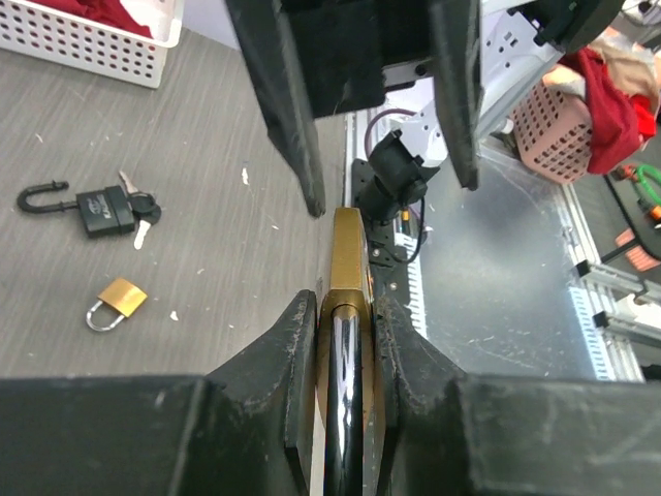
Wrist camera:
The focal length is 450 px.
**Question:** Does the point at (x=240, y=143) appear closer to the camera than the point at (x=194, y=330) in this picture?
**Answer:** No

**Question:** The point at (x=493, y=72): more than 10 inches from the lens or not?
**Answer:** Yes

**Question:** The point at (x=584, y=62) closer than 20 inches to the lens?
**Answer:** No

**Question:** From the camera, how far is the point at (x=347, y=136)? No need to be exact. Don't use digits.
**Answer:** Thirty-one inches

**Question:** Checking: how far is the point at (x=108, y=200) from my camera right now? No need to be exact. Don't use digits.
**Answer:** Twenty inches

**Question:** Could you check if the point at (x=560, y=307) is closer to the camera than 10 inches?
**Answer:** No

